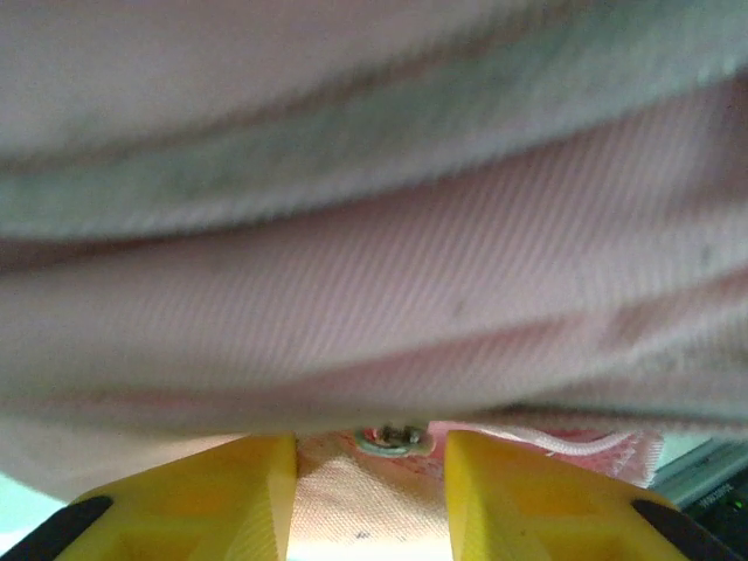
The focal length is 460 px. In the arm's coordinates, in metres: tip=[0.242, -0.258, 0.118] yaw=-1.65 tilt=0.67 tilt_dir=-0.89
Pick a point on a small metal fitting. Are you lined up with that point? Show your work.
Small metal fitting: at (392, 437)
Where the gripper would land, going straight down: (370, 452)
Gap right in the picture ≈ 0.001 m
Gap up in the picture ≈ 0.005 m
Picture right, in the arm's axes = (cos(yaw), sin(yaw)) = (cos(-1.65), sin(-1.65)) = (-0.079, -0.997)
Picture up, in the arm's axes = (-sin(yaw), cos(yaw)) = (0.997, -0.079)
Move = gap right × picture right + gap up × picture up = 0.001 × (-0.079, -0.997) + 0.005 × (0.997, -0.079) = (0.005, -0.001) m
New position = tip + move = (0.242, -0.258) + (0.005, -0.001) = (0.247, -0.259) m
Length of the move = √(0.005² + (-0.001)²) = 0.005 m
Lined up (within 0.02 m)? 0.005 < 0.02, so yes
